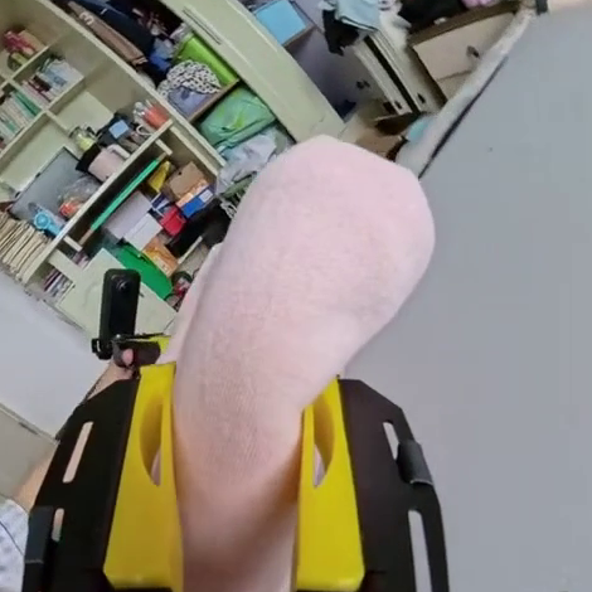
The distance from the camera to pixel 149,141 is 1.88 metres.
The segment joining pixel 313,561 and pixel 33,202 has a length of 2.64 metres.
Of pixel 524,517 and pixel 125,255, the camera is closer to pixel 524,517.
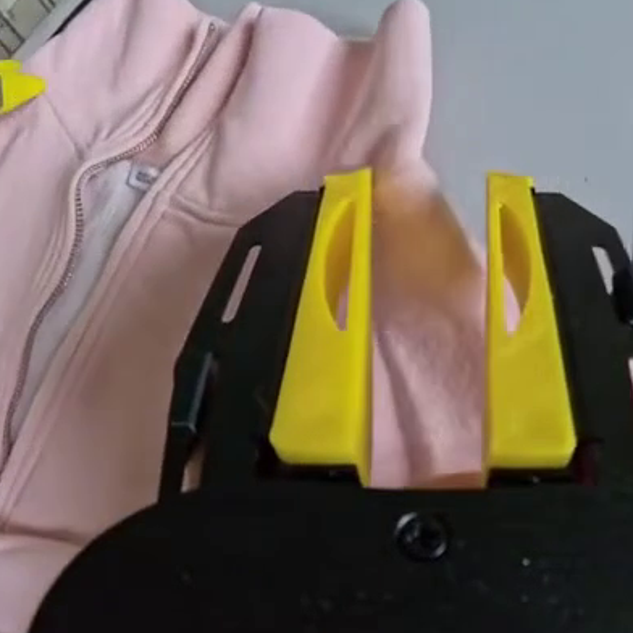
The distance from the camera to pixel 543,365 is 0.07 metres.
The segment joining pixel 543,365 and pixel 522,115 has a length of 0.20 metres.
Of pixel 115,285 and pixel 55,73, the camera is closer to pixel 115,285.
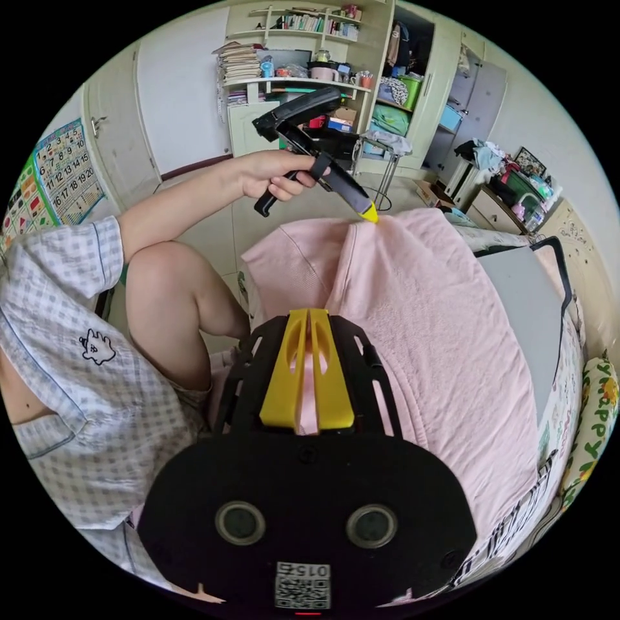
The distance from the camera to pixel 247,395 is 0.07 metres.
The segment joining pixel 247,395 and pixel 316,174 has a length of 0.26 metres.
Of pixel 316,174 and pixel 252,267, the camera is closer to pixel 316,174.
